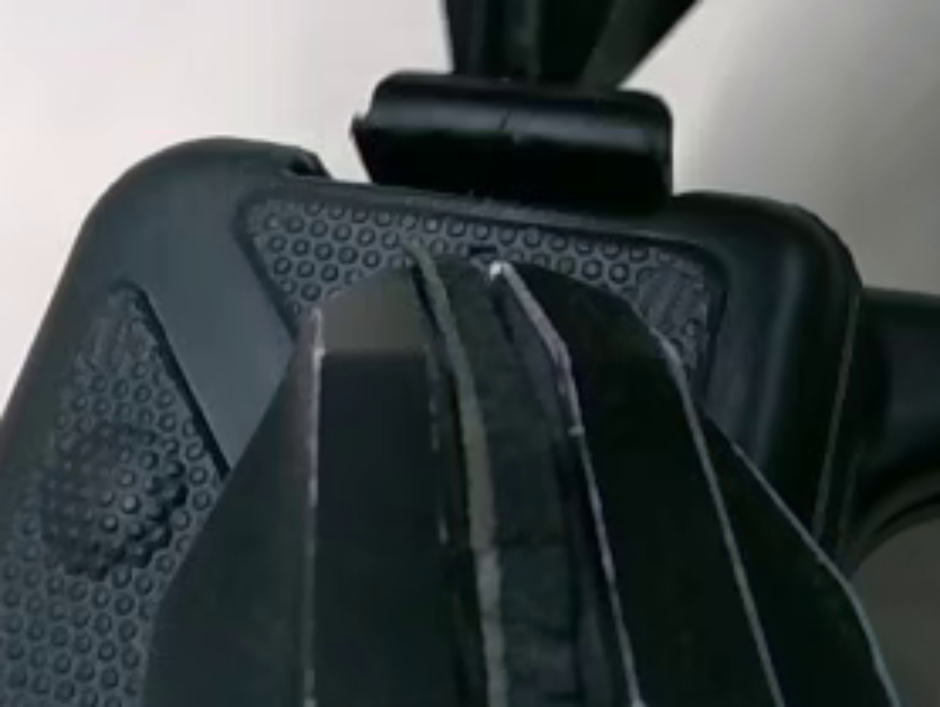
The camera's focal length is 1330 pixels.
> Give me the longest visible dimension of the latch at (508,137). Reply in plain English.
From one end to the other, the latch at (508,137) is roughly 2.7 cm.
